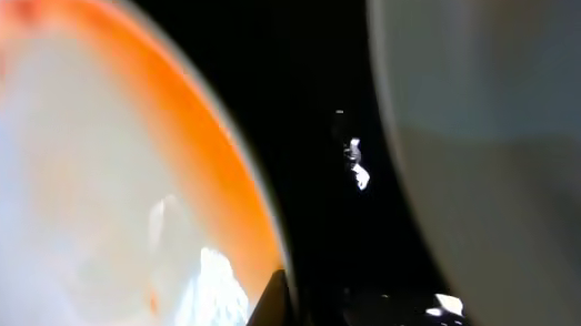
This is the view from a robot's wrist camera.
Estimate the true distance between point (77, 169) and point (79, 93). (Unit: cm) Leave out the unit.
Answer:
2.5
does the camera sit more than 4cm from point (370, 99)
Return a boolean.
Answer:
True
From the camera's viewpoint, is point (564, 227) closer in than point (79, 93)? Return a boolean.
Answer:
True
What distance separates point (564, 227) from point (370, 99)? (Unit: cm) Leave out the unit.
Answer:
4.5
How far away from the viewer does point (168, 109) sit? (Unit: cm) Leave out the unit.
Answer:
10.0
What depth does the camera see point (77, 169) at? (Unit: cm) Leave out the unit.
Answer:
11.5
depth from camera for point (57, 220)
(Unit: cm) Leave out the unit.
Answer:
12.4
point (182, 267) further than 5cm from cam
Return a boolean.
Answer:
True
